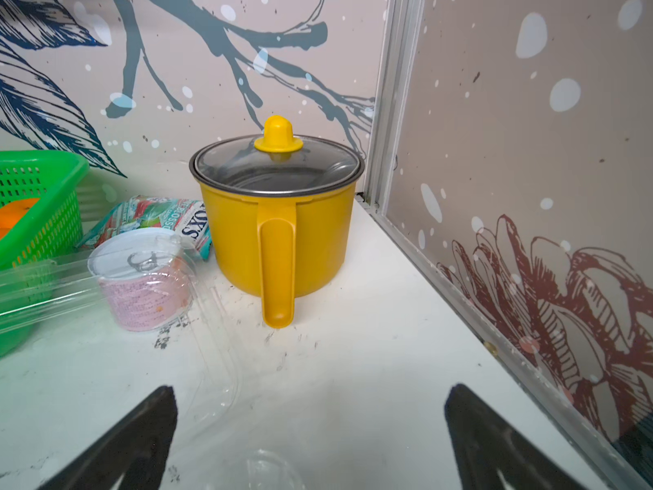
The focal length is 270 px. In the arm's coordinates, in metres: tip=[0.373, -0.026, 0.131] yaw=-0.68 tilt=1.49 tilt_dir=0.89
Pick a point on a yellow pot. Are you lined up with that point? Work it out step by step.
Yellow pot: pixel (282, 238)
Going straight down, the gripper lands: below the image
Offset right in the image ≈ -0.022 m
Offset up in the image ≈ 0.118 m
Image right, in the arm's axes = (cos(yaw), sin(yaw)) = (cos(-0.68), sin(-0.68)) = (0.778, -0.629)
Image up, in the arm's axes = (-sin(yaw), cos(yaw)) = (0.629, 0.778)
Move = offset right · image right + offset up · image up = -0.022 · (0.778, -0.629) + 0.118 · (0.629, 0.778) = (0.057, 0.106) m
Goal = tip + move = (0.373, -0.026) + (0.057, 0.106) = (0.430, 0.080) m
Length of the move = √(0.057² + 0.106²) = 0.120 m
Lined up (within 0.02 m)? 0.120 ≥ 0.02, so no
